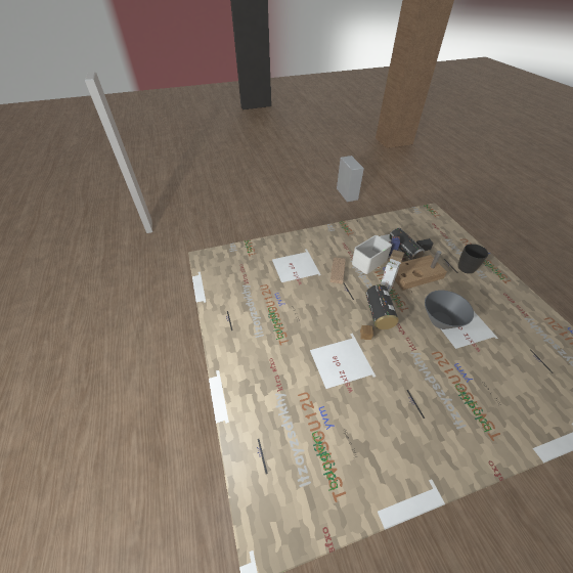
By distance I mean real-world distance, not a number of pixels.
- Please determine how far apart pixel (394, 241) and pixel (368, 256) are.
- about 9.7 cm
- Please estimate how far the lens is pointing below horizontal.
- about 48 degrees
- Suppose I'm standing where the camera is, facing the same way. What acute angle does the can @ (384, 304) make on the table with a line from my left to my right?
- about 87 degrees
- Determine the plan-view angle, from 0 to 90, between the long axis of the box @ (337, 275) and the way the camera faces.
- about 11 degrees
